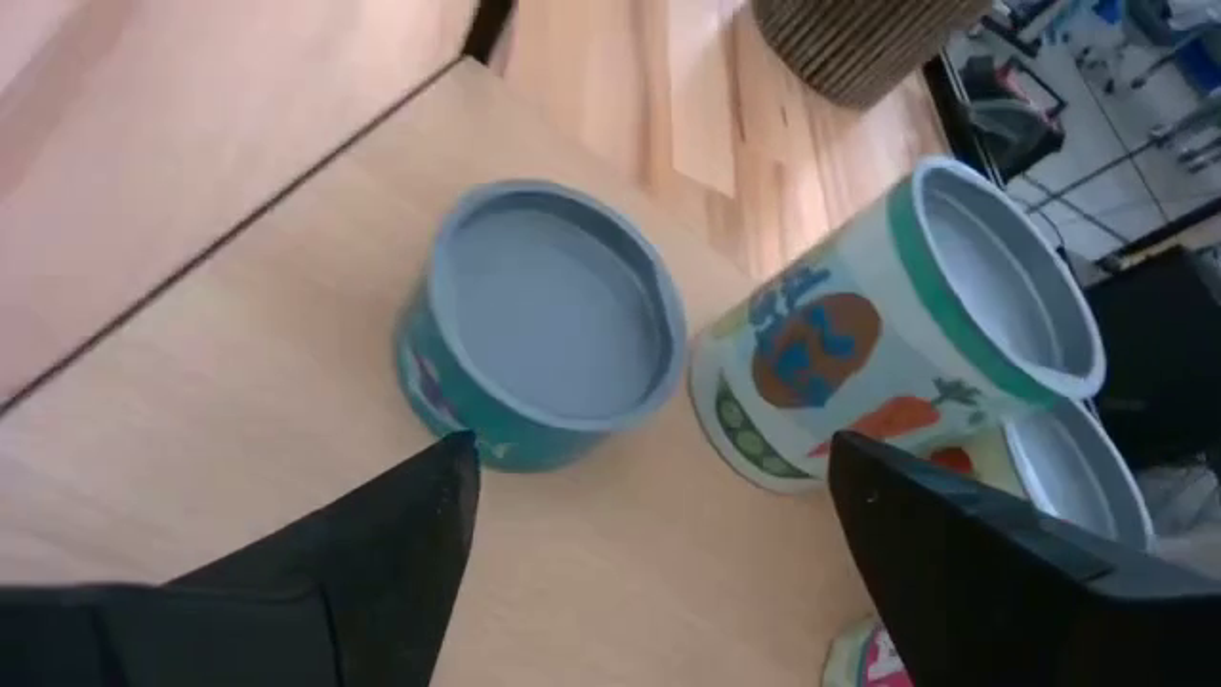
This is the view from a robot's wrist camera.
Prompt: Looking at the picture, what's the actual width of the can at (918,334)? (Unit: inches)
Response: about 2.3 in

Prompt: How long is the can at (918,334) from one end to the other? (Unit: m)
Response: about 0.102 m

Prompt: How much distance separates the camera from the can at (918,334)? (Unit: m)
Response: about 0.133 m

